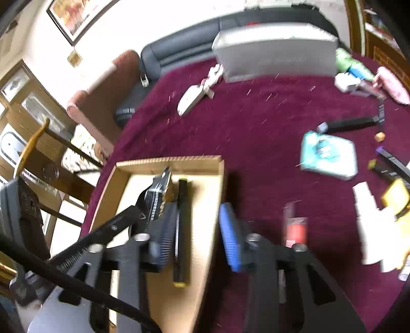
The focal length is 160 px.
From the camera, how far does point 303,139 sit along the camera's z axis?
0.188m

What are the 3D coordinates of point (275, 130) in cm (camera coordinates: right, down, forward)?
(11.9, -5.7, 21.5)

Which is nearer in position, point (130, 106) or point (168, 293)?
point (168, 293)

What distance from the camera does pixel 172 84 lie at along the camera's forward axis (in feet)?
1.422

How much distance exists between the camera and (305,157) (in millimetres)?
158

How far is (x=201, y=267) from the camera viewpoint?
156 mm

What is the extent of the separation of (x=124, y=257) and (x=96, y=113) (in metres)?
1.303

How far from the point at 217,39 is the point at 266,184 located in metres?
0.379

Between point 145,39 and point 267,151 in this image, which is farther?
point 145,39

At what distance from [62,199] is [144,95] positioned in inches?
47.53

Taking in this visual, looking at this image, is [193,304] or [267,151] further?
[267,151]

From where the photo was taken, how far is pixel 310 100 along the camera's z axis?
8.40 inches

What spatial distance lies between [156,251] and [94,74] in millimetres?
1488

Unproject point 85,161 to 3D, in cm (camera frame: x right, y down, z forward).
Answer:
(-131.6, -8.5, 151.9)

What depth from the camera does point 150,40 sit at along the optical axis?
118.9 centimetres

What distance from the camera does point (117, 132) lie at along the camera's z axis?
1.223m

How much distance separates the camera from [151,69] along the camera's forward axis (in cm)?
122.2
